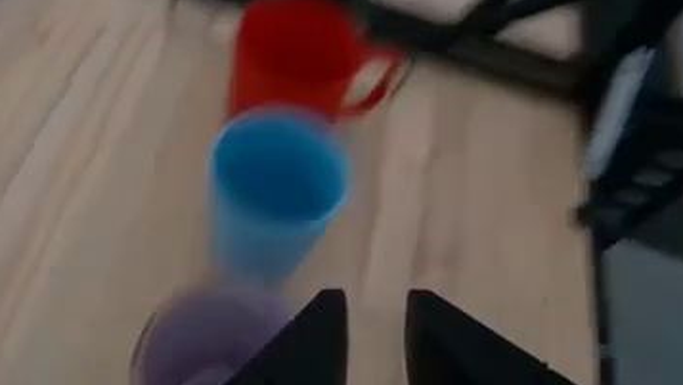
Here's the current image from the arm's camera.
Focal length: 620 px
the light-blue cup @ 280,167 L/R of the gripper = left
distance from fingertips to the red mug @ 307,50 (cm) = 38.7
forward gap from the fingertips along the gripper's pointing direction to the light-blue cup @ 280,167 (cm) = 27.8
